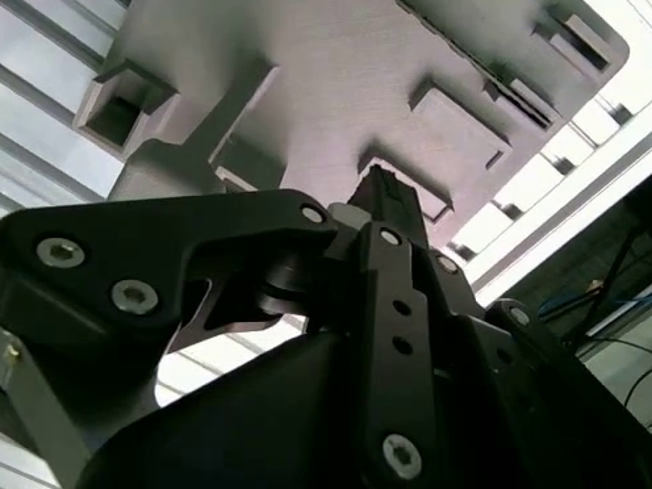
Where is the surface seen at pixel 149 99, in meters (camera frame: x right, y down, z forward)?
(-0.092, -0.076, 0.273)

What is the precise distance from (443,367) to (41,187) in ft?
1.013

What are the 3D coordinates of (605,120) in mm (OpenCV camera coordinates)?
(154, -68, 277)

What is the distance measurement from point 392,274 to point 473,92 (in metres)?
0.194

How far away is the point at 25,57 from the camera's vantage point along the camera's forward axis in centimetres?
28.4

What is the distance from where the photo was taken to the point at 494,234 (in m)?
0.321

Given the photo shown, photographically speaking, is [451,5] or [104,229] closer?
[104,229]

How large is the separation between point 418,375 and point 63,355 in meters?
0.052

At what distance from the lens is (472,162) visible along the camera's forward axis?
287 millimetres

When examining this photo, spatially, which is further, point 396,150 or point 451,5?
point 396,150

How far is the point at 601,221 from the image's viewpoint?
1.225 m

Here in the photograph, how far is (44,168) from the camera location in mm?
321

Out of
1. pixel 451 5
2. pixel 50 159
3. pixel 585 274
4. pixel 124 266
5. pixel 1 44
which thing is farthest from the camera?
pixel 585 274

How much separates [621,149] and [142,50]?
0.267 meters

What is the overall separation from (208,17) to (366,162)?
0.359 ft

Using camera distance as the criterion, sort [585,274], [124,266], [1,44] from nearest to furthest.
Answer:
[124,266]
[1,44]
[585,274]

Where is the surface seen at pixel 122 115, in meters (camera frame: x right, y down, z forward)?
(-0.105, -0.067, 0.272)

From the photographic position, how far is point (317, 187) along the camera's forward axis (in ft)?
1.000

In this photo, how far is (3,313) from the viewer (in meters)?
0.075

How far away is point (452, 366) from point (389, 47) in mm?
203

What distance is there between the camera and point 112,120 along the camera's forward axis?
0.874ft

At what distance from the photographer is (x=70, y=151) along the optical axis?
31.3 cm

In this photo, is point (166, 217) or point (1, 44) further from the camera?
point (1, 44)
